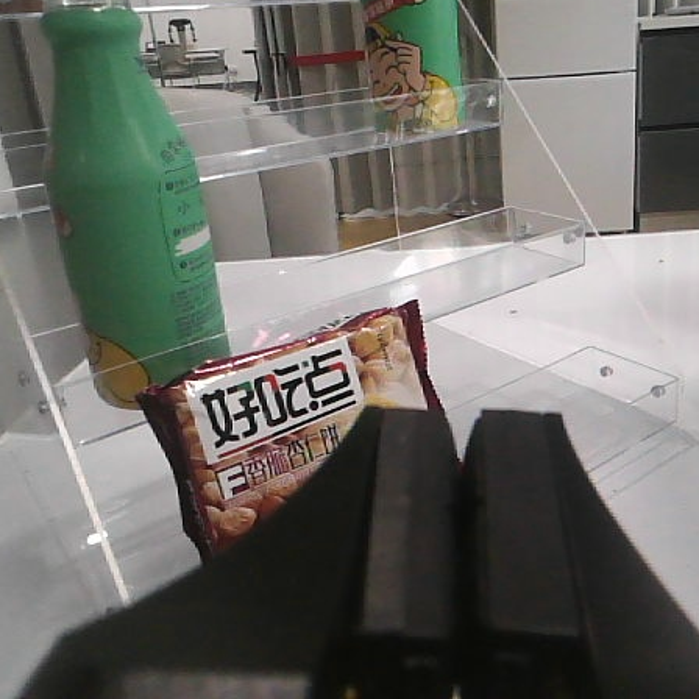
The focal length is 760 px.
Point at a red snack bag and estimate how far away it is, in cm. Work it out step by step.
Location: (245, 426)
Edge pixels: (174, 472), (430, 381)
Apparent size = √((430 − 174)² + (472 − 381)²) = 272 px
Actual size ≈ 13.1 cm
Depth = focal length × actual size / apparent size = 760 × 13.1 / 272 = 36.6 cm
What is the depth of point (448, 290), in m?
0.47
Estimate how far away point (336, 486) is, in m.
0.09
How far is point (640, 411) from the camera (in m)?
0.53
